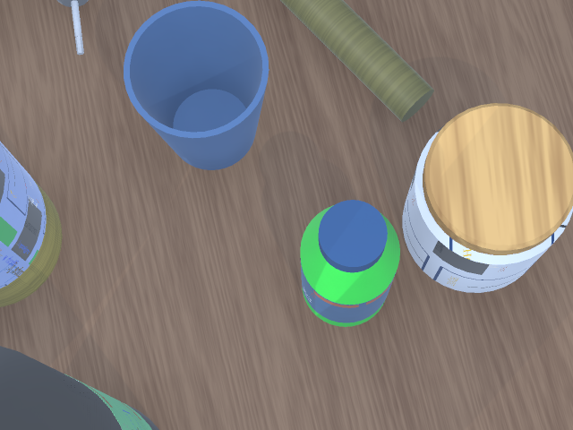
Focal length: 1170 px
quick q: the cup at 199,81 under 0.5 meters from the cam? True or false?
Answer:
False.
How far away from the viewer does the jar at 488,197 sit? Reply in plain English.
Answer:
From the lens, the jar at 488,197 is about 0.533 meters away.
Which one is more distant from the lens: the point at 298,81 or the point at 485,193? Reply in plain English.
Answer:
In this photo, of the point at 298,81 and the point at 485,193, the more distant one is the point at 298,81.
